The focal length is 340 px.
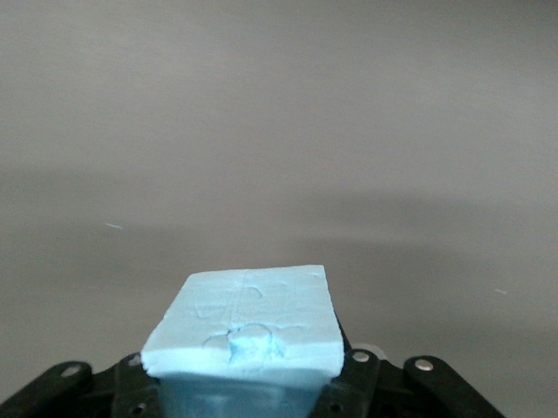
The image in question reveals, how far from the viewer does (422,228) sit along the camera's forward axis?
1.160 ft

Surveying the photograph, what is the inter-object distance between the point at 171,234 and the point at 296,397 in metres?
0.279

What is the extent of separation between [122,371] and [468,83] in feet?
1.160

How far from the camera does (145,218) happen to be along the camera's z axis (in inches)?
13.71

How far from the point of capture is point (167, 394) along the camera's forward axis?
0.105 metres

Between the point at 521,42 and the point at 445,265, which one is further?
the point at 445,265

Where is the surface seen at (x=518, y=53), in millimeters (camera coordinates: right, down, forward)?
(219, -147, 309)

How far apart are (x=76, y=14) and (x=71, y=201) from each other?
0.174m

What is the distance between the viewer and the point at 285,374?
100mm

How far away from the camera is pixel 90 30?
0.989 feet

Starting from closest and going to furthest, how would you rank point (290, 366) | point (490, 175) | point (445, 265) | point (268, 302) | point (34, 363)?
point (290, 366) < point (268, 302) < point (490, 175) < point (445, 265) < point (34, 363)

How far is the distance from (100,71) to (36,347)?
0.319 m

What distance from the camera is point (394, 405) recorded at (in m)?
0.102

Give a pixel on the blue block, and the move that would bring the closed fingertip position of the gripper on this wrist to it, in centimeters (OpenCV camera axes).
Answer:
[246, 324], offset (-0.1, -2.6, -5.4)

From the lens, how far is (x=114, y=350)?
1.277 feet

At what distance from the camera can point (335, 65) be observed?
0.311 meters

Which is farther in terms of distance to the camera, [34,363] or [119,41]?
[34,363]

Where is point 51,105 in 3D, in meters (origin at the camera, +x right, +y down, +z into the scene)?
(-0.219, -0.102, 0.318)
